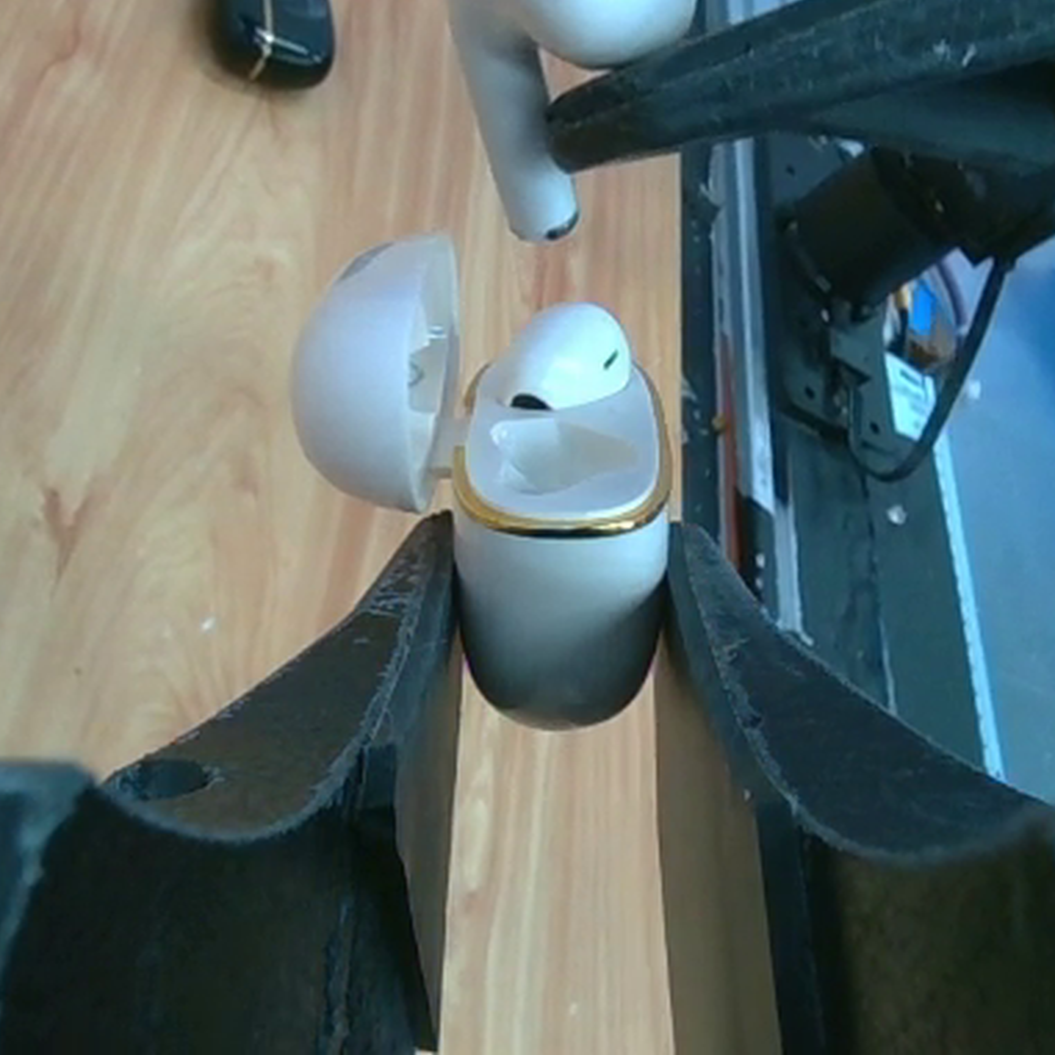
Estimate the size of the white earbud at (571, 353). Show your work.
Physical size ≈ 1.3 cm
Edge pixels: (493, 376), (623, 339)
Size in pixels = √((623 − 493)² + (376 − 339)²) = 135 px
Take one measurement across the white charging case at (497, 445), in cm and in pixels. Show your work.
Physical size ≈ 4.9 cm
Edge pixels: (358, 257), (652, 653)
Size in pixels = √((652 − 358)² + (653 − 257)²) = 493 px
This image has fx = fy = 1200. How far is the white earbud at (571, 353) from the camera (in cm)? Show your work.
Distance from the camera = focal length × physical size ÷ size in pixels = 1200 × 1.3 ÷ 135 = 11.6 cm
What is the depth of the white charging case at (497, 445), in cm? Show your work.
Distance from the camera = focal length × physical size ÷ size in pixels = 1200 × 4.9 ÷ 493 = 11.9 cm
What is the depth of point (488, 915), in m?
0.32
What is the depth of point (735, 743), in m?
0.08
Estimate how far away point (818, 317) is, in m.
0.55
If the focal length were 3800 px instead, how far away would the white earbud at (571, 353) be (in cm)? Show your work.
Distance from the camera = focal length × physical size ÷ size in pixels = 3800 × 1.3 ÷ 135 = 36.6 cm
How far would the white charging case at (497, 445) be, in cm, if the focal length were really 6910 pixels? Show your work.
Distance from the camera = focal length × physical size ÷ size in pixels = 6910 × 4.9 ÷ 493 = 68.7 cm
